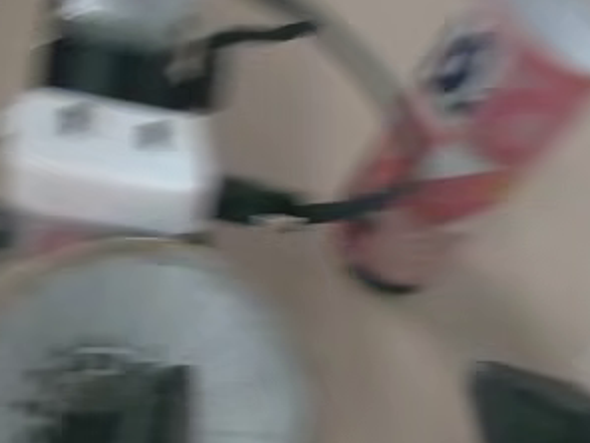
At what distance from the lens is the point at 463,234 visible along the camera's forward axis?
0.358 m

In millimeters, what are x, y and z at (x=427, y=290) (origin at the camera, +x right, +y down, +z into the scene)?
(68, 36, 407)

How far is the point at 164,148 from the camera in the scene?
0.195 meters

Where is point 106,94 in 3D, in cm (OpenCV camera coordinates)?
(-5.4, -3.6, 22.4)

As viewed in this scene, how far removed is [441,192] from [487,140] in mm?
33

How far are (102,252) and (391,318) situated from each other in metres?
0.278

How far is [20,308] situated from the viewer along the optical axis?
0.117 meters

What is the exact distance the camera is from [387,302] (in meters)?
0.391

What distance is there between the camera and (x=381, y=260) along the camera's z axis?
37.8 centimetres

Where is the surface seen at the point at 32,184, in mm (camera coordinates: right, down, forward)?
(-60, -8, 178)

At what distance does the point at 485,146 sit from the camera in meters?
0.316

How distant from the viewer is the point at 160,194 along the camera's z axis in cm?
18.5

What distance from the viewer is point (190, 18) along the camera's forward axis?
0.241m

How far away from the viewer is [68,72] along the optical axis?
0.224 metres
